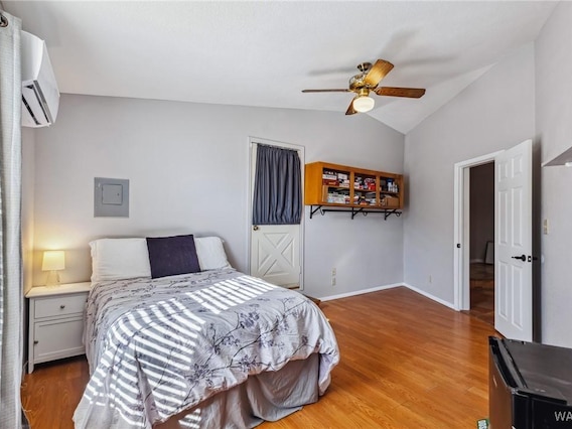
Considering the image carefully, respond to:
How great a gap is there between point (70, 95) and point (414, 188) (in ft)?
16.4

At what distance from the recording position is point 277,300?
209cm

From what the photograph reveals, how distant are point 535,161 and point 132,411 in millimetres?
3961

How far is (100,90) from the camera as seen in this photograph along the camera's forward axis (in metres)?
2.94

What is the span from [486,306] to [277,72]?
4.17m

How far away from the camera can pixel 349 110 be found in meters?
3.25

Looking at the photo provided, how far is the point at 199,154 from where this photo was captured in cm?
364

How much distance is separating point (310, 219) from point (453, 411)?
2890 mm

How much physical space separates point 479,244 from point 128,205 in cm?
733

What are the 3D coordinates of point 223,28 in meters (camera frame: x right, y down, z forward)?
(-0.45, -1.33, 2.18)

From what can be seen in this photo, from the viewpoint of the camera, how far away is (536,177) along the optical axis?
3.04 metres

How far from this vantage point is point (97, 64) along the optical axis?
247 cm

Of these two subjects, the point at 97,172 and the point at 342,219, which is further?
the point at 342,219

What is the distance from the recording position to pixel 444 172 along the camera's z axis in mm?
4514

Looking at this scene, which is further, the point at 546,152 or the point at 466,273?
the point at 466,273

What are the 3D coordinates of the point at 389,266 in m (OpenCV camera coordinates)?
(1.84, 0.92, 5.39)

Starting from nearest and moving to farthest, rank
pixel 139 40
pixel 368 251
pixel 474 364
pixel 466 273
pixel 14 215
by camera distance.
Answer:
pixel 14 215, pixel 139 40, pixel 474 364, pixel 466 273, pixel 368 251

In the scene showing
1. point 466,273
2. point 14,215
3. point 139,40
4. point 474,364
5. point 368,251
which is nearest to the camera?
point 14,215

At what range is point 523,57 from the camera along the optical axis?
3233mm

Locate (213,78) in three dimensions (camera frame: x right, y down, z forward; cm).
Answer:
(-70, -133, 296)

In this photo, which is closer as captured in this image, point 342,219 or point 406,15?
point 406,15

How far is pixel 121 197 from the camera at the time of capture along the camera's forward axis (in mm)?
3194

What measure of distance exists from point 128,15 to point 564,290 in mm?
3824
